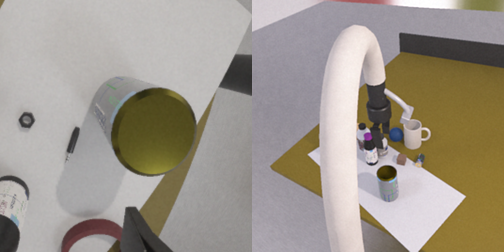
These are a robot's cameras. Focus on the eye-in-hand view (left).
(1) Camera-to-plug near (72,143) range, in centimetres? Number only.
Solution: 29.6
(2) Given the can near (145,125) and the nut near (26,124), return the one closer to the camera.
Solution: can
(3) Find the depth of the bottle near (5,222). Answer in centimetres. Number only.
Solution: 21.0
